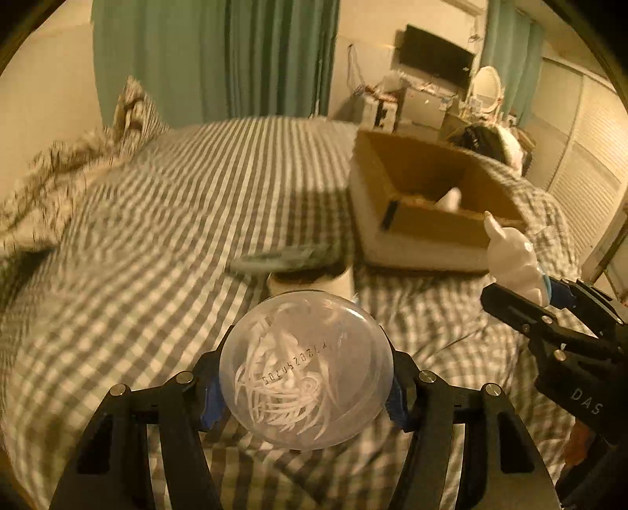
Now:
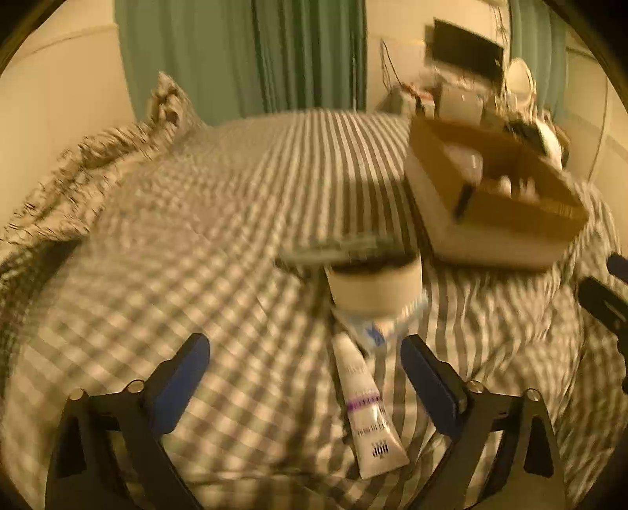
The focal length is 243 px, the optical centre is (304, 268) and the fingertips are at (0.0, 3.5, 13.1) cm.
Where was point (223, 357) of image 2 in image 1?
[184, 355]
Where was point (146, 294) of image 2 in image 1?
[118, 304]
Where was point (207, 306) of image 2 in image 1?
[168, 312]
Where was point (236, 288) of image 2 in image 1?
[191, 295]
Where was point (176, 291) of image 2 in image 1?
[142, 300]
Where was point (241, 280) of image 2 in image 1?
[196, 288]
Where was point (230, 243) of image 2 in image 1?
[187, 253]
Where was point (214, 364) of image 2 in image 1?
[177, 361]
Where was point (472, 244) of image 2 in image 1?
[401, 254]
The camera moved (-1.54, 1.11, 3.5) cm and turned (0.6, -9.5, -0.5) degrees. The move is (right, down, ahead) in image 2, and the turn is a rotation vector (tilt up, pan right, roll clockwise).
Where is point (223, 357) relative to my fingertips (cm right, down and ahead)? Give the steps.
Match in image 1: (184, 355)
Lens distortion: too large to triangulate
Depth by eye ≈ 14.6 cm
Right of the camera ≈ -5.3 cm
Down from the camera ≈ 5.9 cm
From the fingertips = (right, down, depth) - fingertips = (-5.3, 5.9, 14.6) - (0.0, 3.5, 13.1) = (-5.3, 2.4, 1.5) cm
If I closed now, would that point be between the fingertips? no
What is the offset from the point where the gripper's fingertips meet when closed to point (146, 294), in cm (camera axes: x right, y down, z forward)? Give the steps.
Match in image 1: (118, 304)
Lens distortion: too large to triangulate
Depth by eye ≈ 14.0 cm
Right of the camera ≈ -10.9 cm
Down from the camera ≈ 1.8 cm
From the fingertips = (right, down, depth) - fingertips = (-10.9, 1.8, 14.0) - (0.0, 3.5, 13.1) = (-10.9, -1.7, 0.9) cm
If I closed now, would that point be between the fingertips? no
